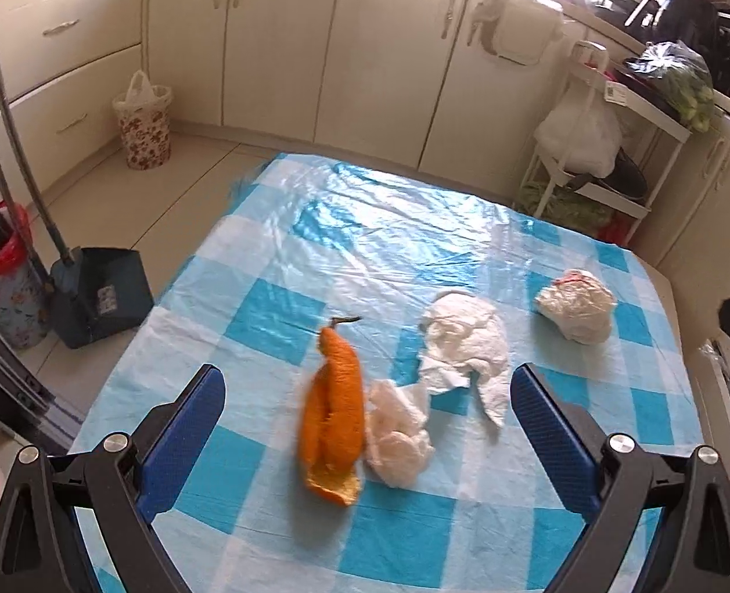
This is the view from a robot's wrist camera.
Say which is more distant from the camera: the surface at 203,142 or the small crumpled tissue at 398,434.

surface at 203,142

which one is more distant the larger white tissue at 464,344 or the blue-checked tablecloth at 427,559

larger white tissue

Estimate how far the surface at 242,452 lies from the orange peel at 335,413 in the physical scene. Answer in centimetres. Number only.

5.8

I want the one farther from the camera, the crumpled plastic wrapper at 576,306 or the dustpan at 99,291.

dustpan

